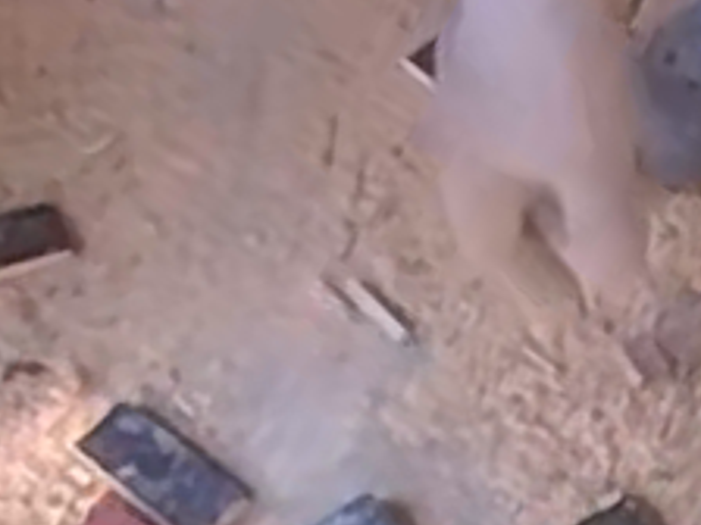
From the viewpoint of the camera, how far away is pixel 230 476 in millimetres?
1227

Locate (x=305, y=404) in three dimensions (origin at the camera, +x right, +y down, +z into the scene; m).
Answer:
(-0.030, 0.097, 1.251)

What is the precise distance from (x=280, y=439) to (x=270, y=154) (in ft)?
0.791

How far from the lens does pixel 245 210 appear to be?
1.348 metres

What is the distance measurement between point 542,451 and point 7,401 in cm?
36.1

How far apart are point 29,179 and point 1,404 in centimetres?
19.2

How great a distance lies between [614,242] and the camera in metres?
0.631

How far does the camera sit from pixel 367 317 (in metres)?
1.287

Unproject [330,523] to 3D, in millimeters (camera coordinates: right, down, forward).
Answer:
(-13, 170, 1194)

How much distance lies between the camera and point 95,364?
1.281 m

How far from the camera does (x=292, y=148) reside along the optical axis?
1375 mm

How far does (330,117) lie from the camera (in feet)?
4.565

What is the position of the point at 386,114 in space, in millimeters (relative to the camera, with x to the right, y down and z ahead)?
(28, -113, 1392)

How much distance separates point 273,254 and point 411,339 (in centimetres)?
12.4

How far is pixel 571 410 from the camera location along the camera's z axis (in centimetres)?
123.0

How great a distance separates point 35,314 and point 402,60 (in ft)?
1.062

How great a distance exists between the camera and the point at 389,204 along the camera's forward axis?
1.337m

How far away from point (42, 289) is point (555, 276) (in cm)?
70.8
